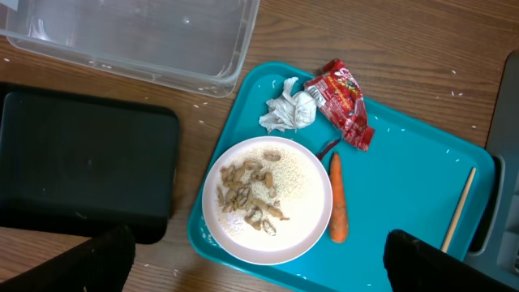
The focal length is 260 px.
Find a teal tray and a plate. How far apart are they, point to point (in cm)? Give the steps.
Teal tray: pixel (404, 178), depth: about 40.5 cm
Plate: pixel (258, 256), depth: about 38.5 cm
Gap in the image plane: about 25.1 cm
Depth gap = 40.5 - 38.5 = 2.0 cm
Distance = sqrt(gap in the image plane^2 + depth gap^2) = sqrt(25.1^2 + 2.0^2) = 25.2 cm
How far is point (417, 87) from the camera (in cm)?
40.2
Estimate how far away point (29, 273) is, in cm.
6.0
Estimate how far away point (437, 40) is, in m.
0.401
